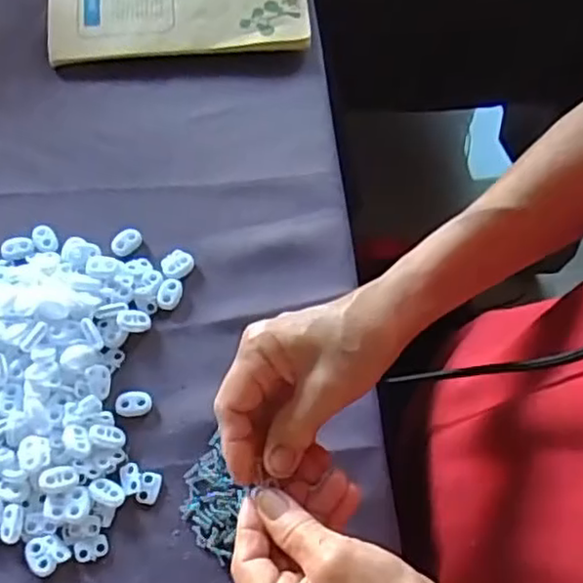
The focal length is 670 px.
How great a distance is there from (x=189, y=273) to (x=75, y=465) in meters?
0.15

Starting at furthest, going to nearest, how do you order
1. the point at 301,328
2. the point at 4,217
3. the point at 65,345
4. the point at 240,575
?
the point at 4,217
the point at 65,345
the point at 301,328
the point at 240,575

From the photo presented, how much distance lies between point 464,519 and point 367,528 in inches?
2.21

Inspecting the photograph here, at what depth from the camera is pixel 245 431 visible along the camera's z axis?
335 mm

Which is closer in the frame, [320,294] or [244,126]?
[320,294]

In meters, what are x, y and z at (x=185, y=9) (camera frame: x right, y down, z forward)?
(-0.087, -0.227, 0.563)

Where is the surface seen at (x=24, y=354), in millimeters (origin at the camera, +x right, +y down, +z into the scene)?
(-169, 41, 418)

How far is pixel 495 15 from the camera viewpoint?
27.94 inches

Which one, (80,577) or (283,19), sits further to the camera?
(283,19)

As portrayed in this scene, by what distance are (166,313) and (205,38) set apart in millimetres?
241

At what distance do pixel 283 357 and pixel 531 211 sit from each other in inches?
6.29

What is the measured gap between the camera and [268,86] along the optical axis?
0.55 m

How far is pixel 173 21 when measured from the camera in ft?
1.84

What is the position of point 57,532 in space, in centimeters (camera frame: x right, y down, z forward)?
(-13.8, 14.2, 38.0)

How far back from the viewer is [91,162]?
50.6 centimetres

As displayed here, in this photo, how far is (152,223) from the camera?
481mm

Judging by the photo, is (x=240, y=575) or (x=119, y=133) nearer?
(x=240, y=575)

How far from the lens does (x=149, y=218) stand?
1.584 ft

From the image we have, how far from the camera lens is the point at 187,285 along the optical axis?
0.46 meters

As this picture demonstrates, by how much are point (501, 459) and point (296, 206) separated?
0.23 m

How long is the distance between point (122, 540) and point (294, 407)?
0.14 metres

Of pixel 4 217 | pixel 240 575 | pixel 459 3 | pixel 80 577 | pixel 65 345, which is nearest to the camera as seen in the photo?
pixel 240 575

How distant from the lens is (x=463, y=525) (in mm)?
376
